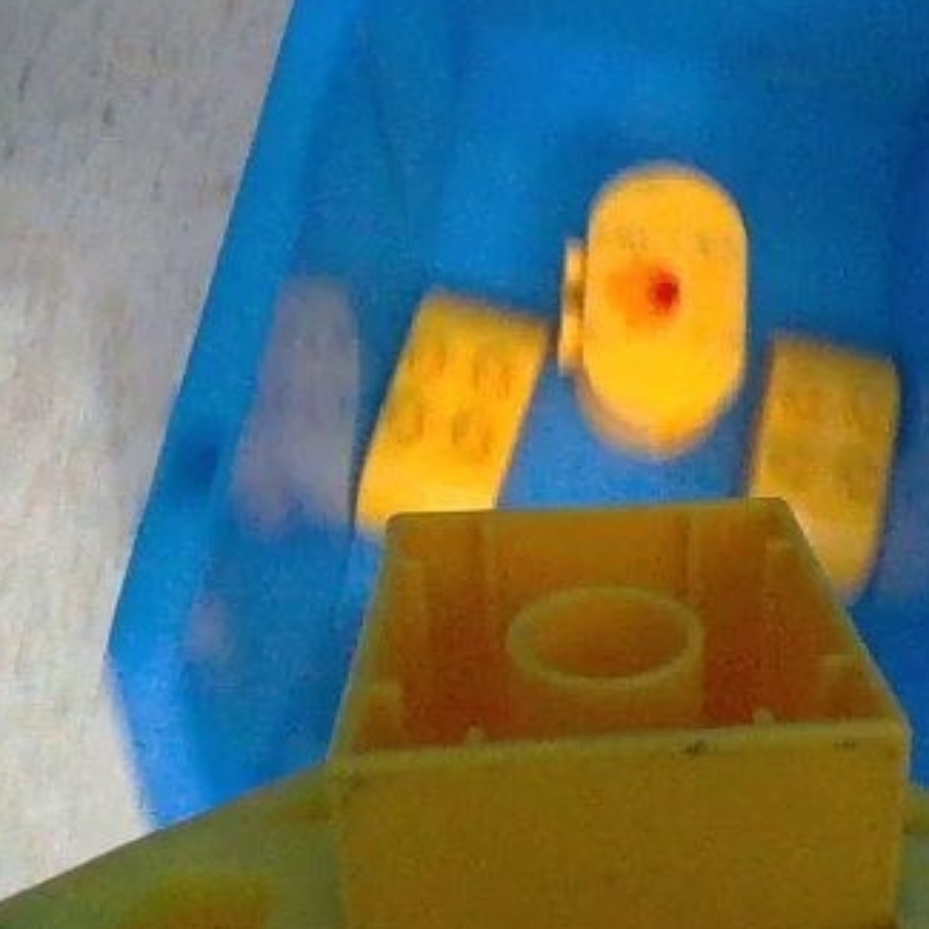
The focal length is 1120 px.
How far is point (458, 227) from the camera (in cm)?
29.7
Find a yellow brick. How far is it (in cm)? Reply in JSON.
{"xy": [453, 413], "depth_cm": 26.5}
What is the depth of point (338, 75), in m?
0.190
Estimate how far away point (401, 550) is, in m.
0.084
